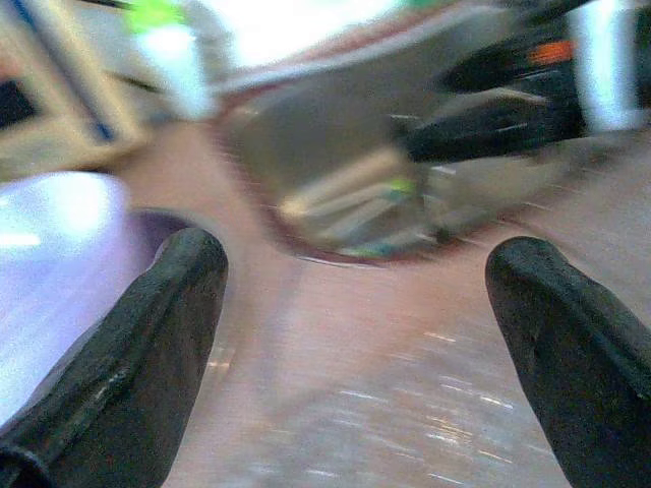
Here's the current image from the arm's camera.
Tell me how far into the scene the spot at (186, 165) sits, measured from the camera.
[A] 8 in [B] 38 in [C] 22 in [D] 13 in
[D]
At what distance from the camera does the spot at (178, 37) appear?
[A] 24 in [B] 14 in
[B]
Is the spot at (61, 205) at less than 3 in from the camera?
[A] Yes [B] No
[B]
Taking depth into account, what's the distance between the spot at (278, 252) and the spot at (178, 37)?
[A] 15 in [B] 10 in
[B]
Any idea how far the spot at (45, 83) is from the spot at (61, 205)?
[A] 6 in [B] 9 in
[A]
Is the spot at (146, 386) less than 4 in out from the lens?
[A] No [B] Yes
[B]
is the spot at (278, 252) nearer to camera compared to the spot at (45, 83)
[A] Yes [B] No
[A]
